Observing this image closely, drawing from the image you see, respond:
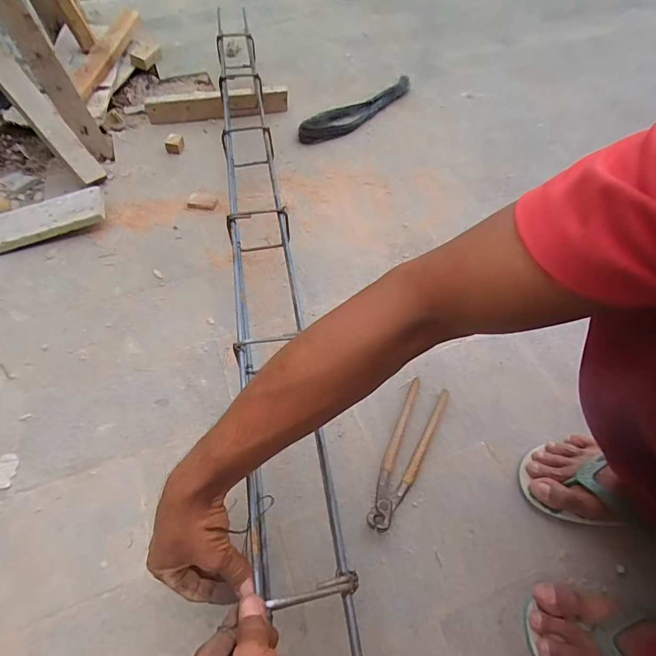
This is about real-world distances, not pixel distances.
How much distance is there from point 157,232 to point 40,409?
1.294ft

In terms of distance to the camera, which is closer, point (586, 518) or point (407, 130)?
point (586, 518)

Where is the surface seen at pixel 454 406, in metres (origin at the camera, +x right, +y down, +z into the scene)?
(0.188, 0.116, 0.577)

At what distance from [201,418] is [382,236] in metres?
0.49

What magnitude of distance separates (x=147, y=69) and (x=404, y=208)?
1.04 metres

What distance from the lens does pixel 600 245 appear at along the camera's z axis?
0.19 metres

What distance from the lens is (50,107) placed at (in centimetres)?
82.5

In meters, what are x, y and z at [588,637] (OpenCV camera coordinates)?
(0.267, 0.317, 0.398)

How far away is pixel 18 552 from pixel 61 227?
0.56m

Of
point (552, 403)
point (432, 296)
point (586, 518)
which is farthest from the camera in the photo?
point (552, 403)

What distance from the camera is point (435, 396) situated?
584 mm

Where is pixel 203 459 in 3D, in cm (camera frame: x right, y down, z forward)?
(-10.1, 10.6, 31.2)

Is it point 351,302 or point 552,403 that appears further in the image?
point 552,403

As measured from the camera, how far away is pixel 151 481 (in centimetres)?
50.8

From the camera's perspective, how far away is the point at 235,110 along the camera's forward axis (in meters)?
1.04

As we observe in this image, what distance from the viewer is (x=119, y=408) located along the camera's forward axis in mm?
563

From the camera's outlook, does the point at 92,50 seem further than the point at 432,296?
Yes

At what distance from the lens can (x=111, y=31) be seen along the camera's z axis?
1187mm

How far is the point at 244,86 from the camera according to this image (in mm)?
1001

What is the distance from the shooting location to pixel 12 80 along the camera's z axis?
78.6cm

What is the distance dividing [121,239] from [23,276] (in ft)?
0.60

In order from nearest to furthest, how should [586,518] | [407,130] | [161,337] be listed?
[586,518] → [161,337] → [407,130]

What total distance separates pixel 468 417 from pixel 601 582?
0.23m
